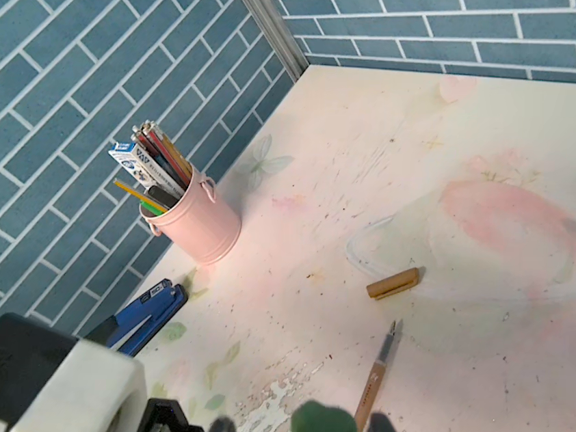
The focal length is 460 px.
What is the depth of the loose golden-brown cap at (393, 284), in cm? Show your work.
True size ≈ 6.2 cm
Opposite edges: (368, 294), (423, 273)
Apparent size = √((423 - 368)² + (294 - 273)²) = 59 px
Depth = focal length · true size / apparent size = 460 · 6.2 / 59 = 48.3 cm
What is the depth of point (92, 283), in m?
0.73
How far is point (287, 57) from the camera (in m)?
0.87
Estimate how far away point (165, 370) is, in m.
0.60
